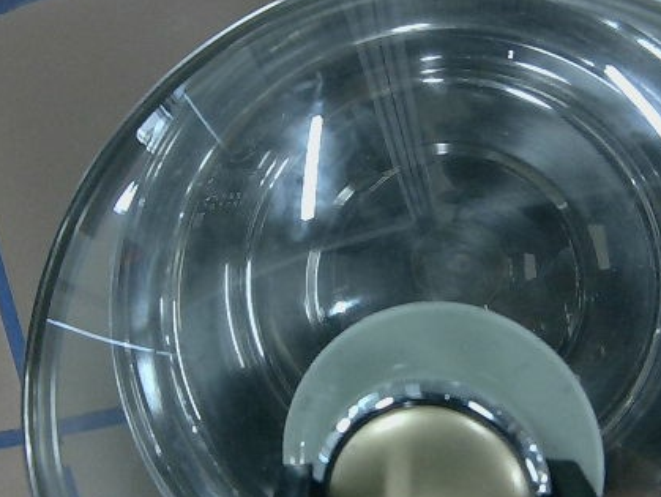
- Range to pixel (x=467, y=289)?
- It's roughly 11.7 inches from the lens.
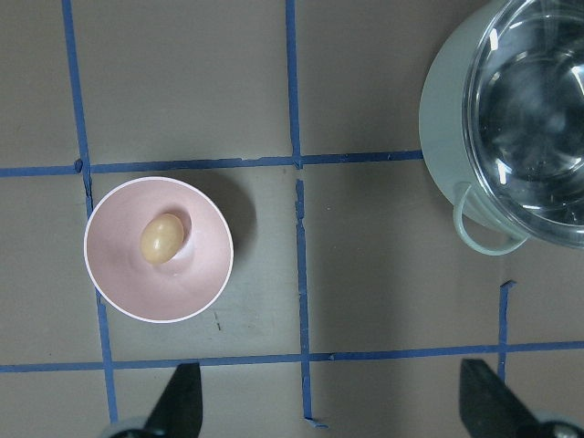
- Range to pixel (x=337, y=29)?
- It's roughly 17.9 inches from the lens.
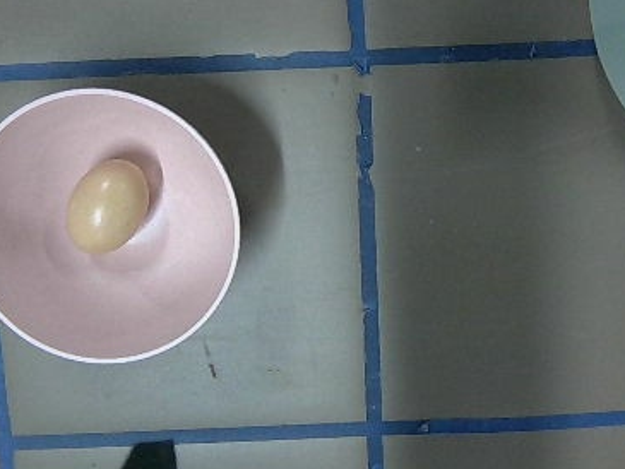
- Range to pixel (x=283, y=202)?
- It's roughly 19.3 inches from the lens.
